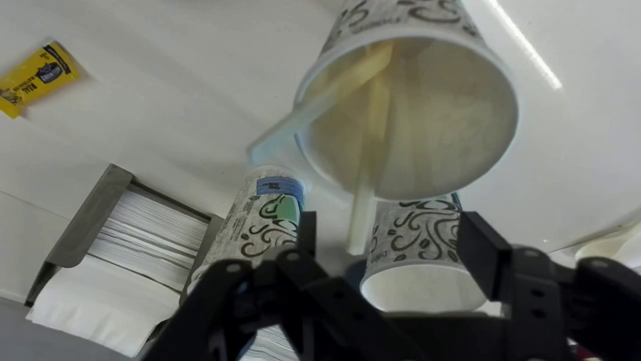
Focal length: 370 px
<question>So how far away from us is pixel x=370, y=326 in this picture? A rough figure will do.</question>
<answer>Its depth is about 3in.</answer>
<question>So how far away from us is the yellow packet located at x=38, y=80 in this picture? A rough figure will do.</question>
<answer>Its depth is about 11in.</answer>
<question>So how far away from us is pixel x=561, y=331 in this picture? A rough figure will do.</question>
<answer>Its depth is about 3in.</answer>
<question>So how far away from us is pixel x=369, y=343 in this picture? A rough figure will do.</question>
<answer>Its depth is about 3in.</answer>
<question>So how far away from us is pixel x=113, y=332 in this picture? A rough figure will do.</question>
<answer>Its depth is about 16in.</answer>
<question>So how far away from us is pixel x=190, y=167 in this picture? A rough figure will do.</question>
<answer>Its depth is about 14in.</answer>
